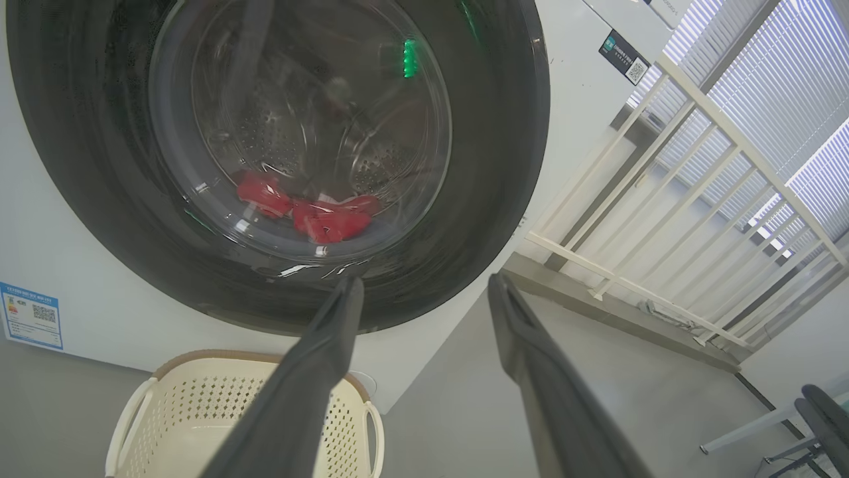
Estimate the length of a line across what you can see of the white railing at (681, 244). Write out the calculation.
Real size ~ 88.2 cm
Edge pixels: (638, 296), (760, 152)
Size in the image = sqrt((760 - 638)**2 + (296 - 152)**2) = 189 px
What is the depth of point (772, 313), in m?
1.959
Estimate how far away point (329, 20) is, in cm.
31.5
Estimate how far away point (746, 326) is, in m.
2.011
